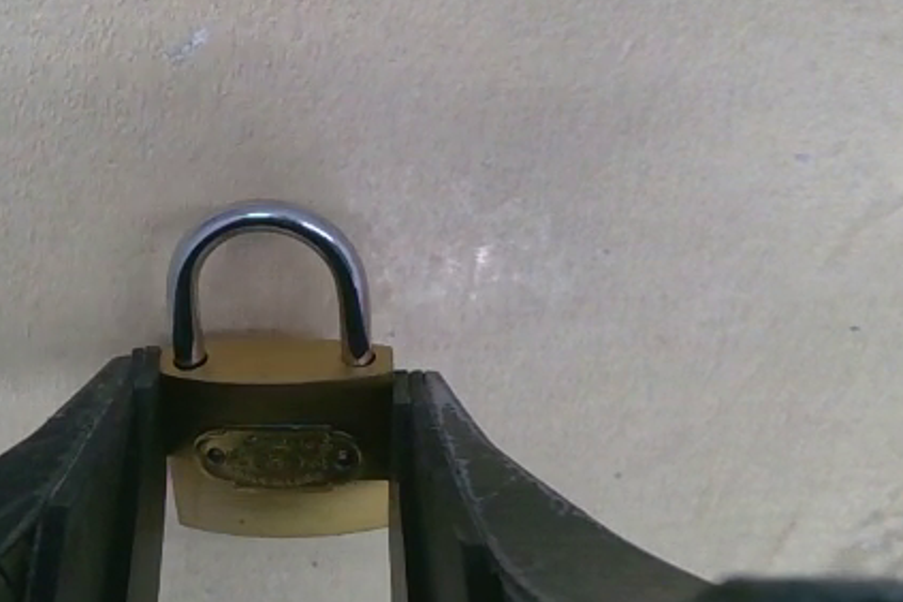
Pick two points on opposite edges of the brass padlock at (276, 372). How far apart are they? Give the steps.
Real size ≈ 5.4 cm
Opposite edges: (276, 203), (276, 534)
Size in pixels = 534 - 203 = 331 px
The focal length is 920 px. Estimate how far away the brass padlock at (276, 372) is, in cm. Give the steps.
Distance from the camera = focal length * real size / size in pixels = 920 * 5.4 / 331 = 15.0 cm
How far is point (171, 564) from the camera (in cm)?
17.9
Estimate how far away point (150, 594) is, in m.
0.119
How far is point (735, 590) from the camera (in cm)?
3.4
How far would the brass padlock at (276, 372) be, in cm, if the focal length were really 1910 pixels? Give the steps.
Distance from the camera = focal length * real size / size in pixels = 1910 * 5.4 / 331 = 31.2 cm
